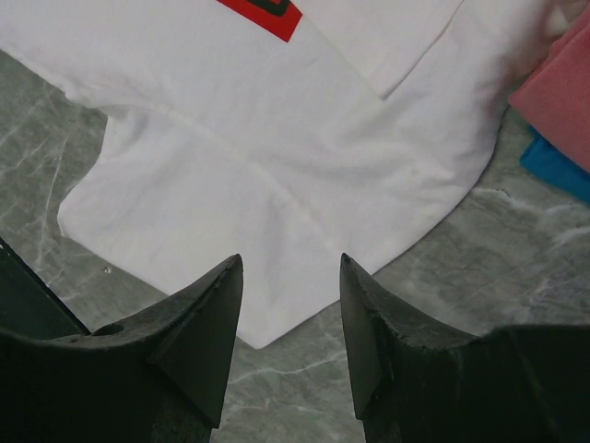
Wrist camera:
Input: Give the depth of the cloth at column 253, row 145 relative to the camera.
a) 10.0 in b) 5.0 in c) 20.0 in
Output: a
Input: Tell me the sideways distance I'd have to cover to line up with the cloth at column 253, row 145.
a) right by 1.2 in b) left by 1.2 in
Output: b
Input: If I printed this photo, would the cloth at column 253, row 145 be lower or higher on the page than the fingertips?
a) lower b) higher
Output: b
